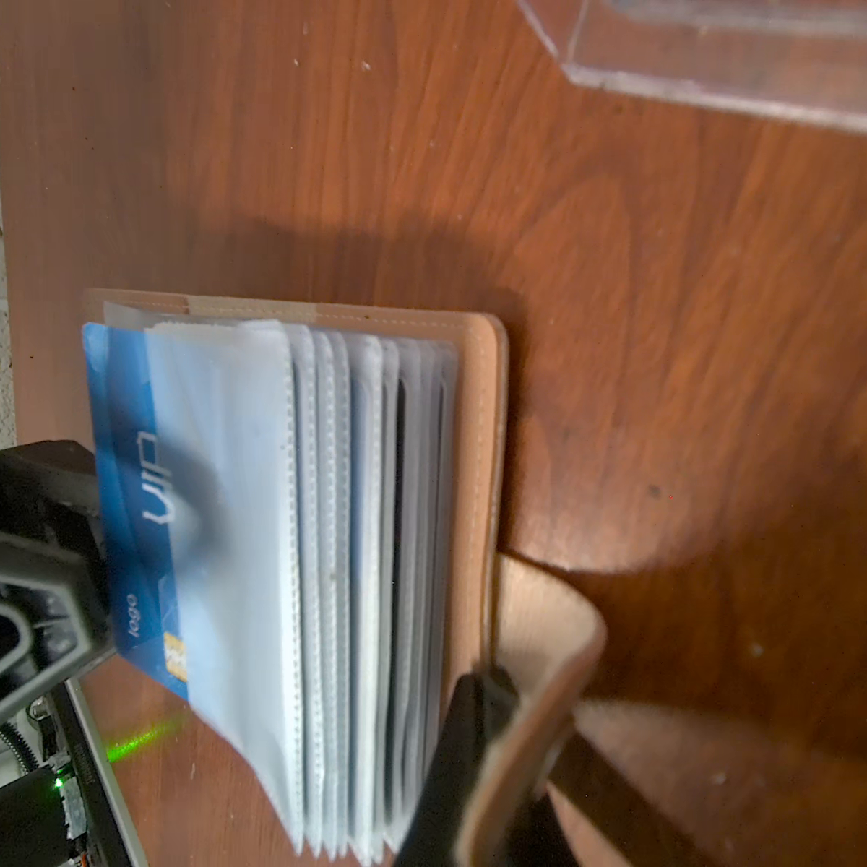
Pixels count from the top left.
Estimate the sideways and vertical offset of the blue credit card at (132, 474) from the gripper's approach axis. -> left: 9.0 cm and up: 2.3 cm
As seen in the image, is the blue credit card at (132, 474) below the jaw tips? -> no
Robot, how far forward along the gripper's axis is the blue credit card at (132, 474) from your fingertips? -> 4.1 cm
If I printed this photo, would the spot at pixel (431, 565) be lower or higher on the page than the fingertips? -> higher
